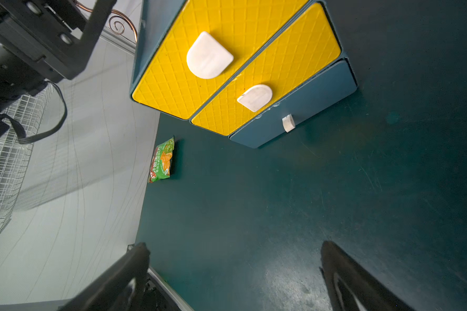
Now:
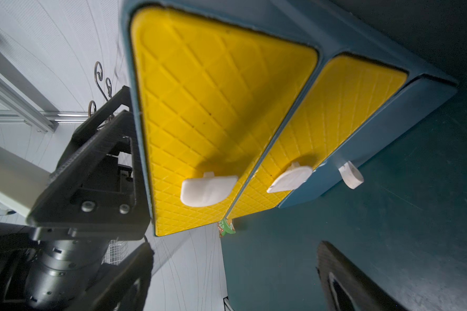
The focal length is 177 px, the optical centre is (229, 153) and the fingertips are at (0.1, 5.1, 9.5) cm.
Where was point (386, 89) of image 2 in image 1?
[329, 54]
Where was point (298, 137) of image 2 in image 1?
[276, 58]
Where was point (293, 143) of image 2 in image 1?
[271, 63]
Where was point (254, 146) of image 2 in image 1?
[252, 43]
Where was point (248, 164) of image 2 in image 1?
[240, 57]
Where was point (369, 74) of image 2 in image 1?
[326, 32]
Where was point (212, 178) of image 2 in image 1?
[219, 45]
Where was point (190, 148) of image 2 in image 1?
[220, 7]
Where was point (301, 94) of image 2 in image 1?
[293, 17]
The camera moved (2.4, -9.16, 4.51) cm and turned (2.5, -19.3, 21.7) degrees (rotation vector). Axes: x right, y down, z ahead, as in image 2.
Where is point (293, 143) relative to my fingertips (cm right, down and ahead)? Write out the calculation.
Same point in image 1: (271, 63)
Lens distortion: small
Without the rotation = (271, 63) rotated by (-2.5, 19.3, -21.7) degrees = (298, 42)
Parallax in y = 42 - 143 = -101 px
Pixels from centre = 42 - 153 = -111 px
Depth = (focal length * move down - pixels from centre * move ahead) / parallax = (177 * (-9.16) - (-111) * 4.51) / (-101) = (-1621.32 - (-500.61)) / (-101) = -1120.71 / (-101) = 11.1 cm
Right of the camera = (x - centre x) * depth / focal length = (293 - 229) * 11.1 / 177 = 4.0 cm
Down from the camera = (y - centre y) * depth / focal length = (143 - 153) * 11.1 / 177 = -0.6 cm
Offset = (right, down, depth) - fingertips = (4.0, -0.6, 11.1) - (0.1, 5.1, 9.5) = (3.9, -5.7, 1.6) cm
Between the fingers? no
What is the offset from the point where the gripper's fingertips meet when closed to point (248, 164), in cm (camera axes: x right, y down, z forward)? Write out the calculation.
Same point in image 1: (240, 57)
Lens distortion: small, but non-square pixels can throw off triangulation
Depth by eye ≈ 12.1 cm
Right of the camera = (x - centre x) * depth / focal length = (248 - 229) * 12.1 / 177 = 1.3 cm
Down from the camera = (y - centre y) * depth / focal length = (164 - 153) * 12.1 / 177 = 0.8 cm
Offset = (right, down, depth) - fingertips = (1.3, 0.8, 12.1) - (0.1, 5.1, 9.5) = (1.2, -4.3, 2.6) cm
Between the fingers? no
